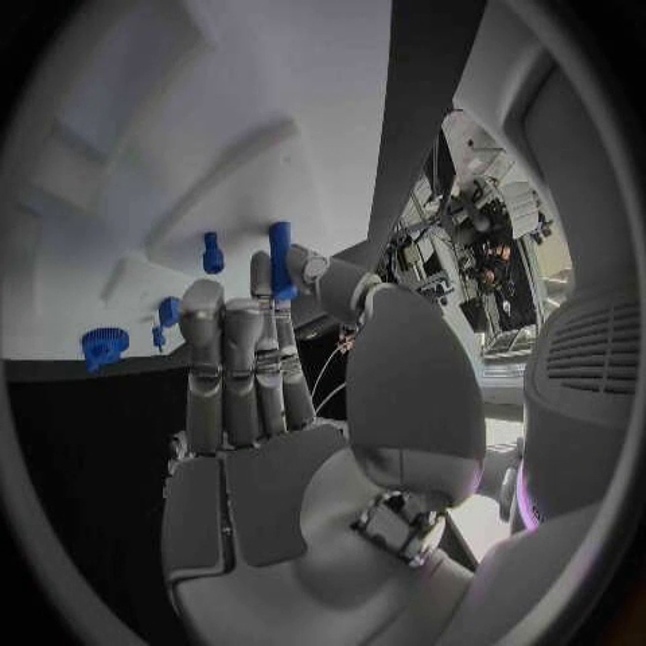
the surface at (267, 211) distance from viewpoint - 11 centimeters.
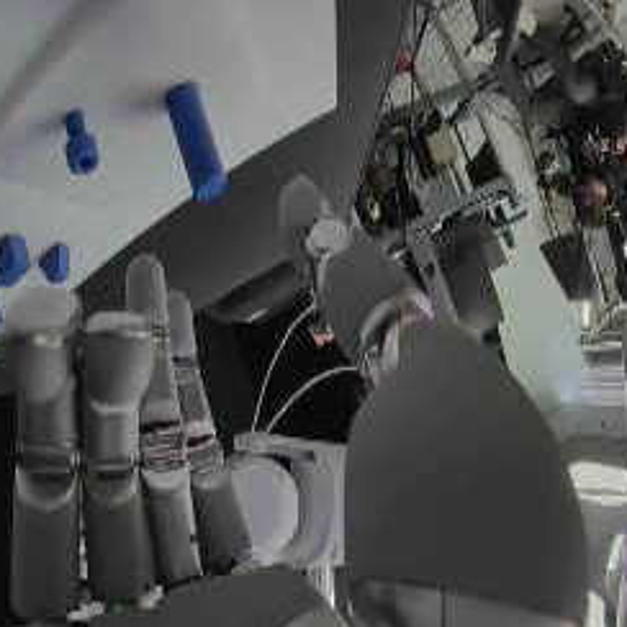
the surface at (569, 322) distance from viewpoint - 274 centimeters.
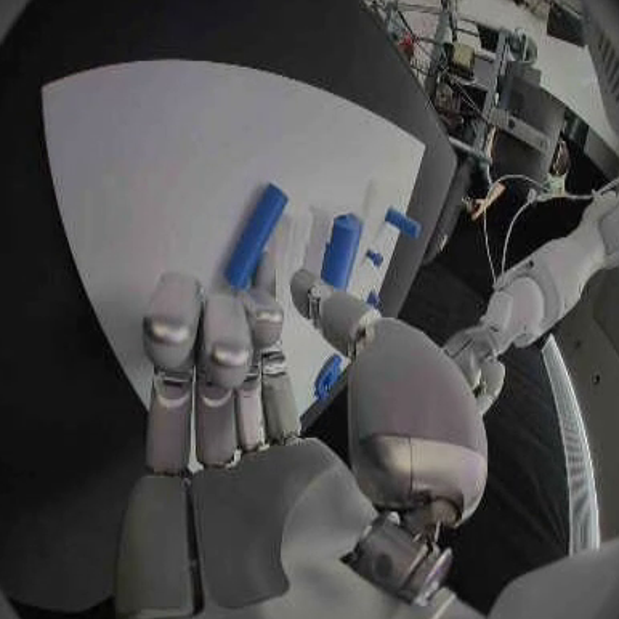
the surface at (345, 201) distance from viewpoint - 18 centimeters.
